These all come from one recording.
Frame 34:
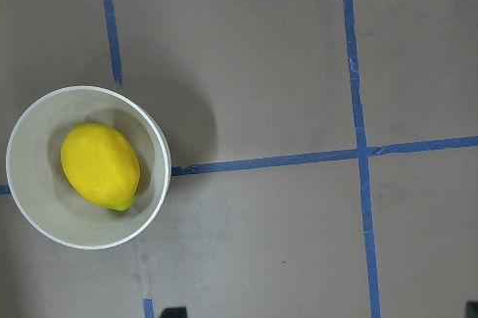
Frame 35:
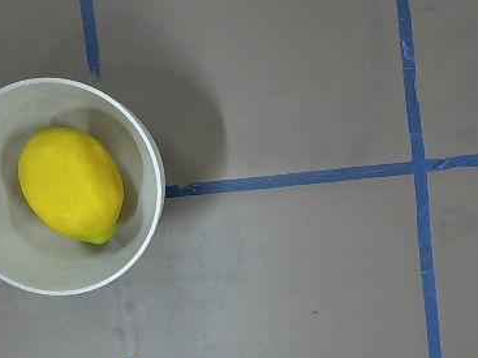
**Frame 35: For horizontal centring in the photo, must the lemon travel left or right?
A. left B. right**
B.

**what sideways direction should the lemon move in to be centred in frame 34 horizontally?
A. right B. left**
A.

